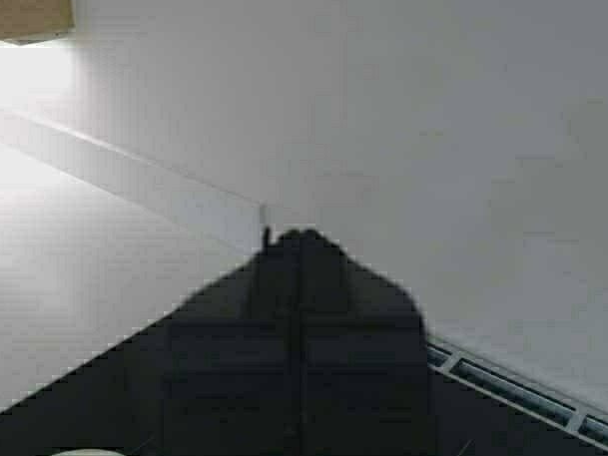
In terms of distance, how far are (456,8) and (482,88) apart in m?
0.098

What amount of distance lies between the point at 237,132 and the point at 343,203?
22.3cm

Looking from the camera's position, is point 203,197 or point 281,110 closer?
point 281,110

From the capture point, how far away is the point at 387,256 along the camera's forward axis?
0.923 meters

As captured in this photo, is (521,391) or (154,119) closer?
(521,391)

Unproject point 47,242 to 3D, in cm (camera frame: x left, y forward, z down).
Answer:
(44.6, 113.2, 2.6)

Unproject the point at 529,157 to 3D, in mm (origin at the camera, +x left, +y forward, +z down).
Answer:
(-263, 738, -83)

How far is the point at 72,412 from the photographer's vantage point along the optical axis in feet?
2.532

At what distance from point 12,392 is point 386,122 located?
577 mm

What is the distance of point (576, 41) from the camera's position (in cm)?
66.1

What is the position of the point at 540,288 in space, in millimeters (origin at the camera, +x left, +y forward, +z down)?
(-294, 789, 76)

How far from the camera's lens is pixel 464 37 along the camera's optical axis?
73.8 cm

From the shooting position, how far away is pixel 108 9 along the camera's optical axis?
1142 mm

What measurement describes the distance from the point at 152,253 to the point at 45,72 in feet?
1.726

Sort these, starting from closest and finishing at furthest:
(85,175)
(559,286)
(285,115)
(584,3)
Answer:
(584,3) → (559,286) → (285,115) → (85,175)

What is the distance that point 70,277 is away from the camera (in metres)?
1.030

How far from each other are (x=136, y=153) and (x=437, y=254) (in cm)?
64.2

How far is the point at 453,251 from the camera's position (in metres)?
0.850

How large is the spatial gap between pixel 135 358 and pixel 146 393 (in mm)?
72

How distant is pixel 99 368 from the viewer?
841mm

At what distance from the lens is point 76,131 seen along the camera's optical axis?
1342mm

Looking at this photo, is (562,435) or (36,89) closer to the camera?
(562,435)

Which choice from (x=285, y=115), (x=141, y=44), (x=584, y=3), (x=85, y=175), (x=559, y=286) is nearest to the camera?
(x=584, y=3)
